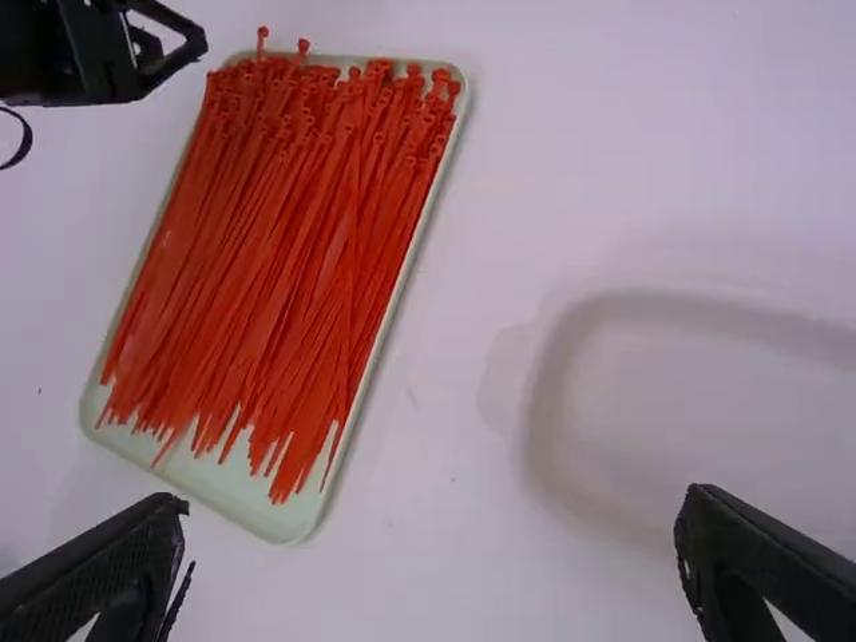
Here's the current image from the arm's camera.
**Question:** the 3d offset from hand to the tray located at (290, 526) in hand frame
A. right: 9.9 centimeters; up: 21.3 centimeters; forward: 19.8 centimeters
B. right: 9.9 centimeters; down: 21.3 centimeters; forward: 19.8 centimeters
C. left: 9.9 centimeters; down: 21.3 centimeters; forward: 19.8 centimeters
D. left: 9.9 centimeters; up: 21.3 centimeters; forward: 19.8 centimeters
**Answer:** C. left: 9.9 centimeters; down: 21.3 centimeters; forward: 19.8 centimeters

